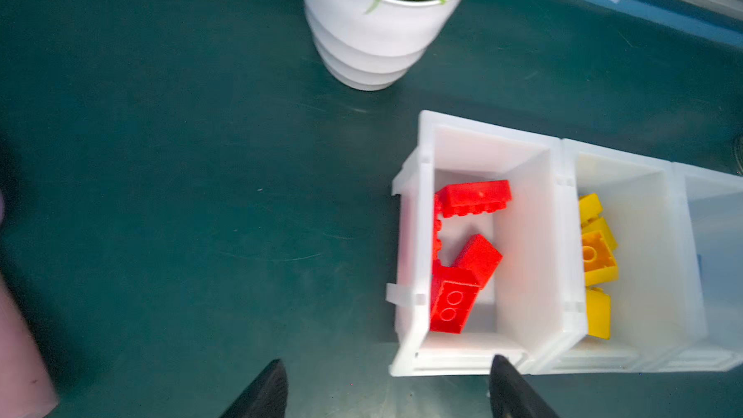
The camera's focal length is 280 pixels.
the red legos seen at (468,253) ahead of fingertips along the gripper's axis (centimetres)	14.6
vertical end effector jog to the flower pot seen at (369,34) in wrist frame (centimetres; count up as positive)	10.1
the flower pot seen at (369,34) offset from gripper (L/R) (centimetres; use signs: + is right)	-1.0
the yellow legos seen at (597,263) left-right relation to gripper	right
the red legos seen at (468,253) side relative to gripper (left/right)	right
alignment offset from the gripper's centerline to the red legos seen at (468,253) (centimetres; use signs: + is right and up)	7.6, -6.1
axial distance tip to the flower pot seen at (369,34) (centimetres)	16.3
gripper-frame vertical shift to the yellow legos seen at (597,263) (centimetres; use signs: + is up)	-5.7
